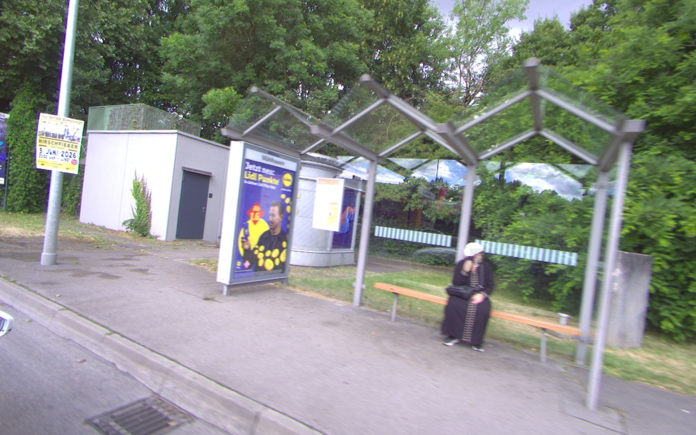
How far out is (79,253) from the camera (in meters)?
7.35

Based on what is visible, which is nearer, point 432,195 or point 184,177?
point 184,177

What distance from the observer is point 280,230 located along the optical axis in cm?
603

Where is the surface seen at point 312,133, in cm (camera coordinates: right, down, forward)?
(-44, -106, 420)

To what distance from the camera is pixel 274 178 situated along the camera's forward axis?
577 cm

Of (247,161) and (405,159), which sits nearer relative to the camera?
(247,161)

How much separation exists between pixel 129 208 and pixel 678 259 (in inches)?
574

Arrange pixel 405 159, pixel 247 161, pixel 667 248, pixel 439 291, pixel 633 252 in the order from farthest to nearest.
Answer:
1. pixel 405 159
2. pixel 439 291
3. pixel 633 252
4. pixel 667 248
5. pixel 247 161

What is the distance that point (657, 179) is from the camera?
20.8 ft

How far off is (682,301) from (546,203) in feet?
9.20

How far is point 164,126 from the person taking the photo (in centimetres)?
1382

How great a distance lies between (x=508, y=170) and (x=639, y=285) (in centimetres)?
480

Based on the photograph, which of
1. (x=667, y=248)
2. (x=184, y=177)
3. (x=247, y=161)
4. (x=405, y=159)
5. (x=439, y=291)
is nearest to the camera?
(x=247, y=161)

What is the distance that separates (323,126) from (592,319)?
12.6 feet

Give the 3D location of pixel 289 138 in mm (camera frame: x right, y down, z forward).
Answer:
(-2342, -3298, 13811)

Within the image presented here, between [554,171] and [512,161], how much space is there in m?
2.09

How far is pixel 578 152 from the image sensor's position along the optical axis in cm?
430

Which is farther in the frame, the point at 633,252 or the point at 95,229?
the point at 95,229

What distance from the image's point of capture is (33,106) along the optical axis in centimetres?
1472

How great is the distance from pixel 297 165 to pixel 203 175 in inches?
293

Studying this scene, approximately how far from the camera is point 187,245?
11352 millimetres

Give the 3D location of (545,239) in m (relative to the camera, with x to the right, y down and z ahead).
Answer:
(3.91, 0.23, 7.17)

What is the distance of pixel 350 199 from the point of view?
1066 centimetres
